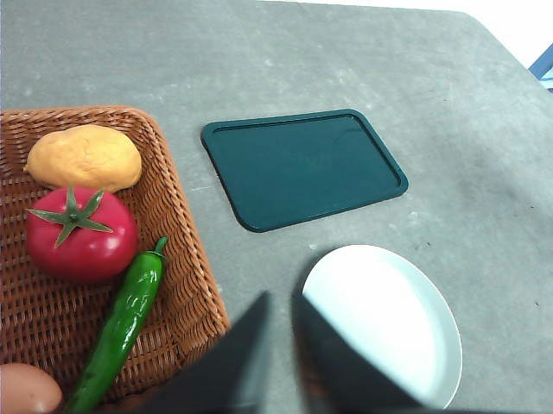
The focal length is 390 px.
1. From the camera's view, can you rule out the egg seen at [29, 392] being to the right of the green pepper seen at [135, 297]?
yes
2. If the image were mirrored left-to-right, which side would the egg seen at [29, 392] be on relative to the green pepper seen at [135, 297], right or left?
right
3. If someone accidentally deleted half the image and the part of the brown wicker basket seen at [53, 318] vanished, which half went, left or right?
left
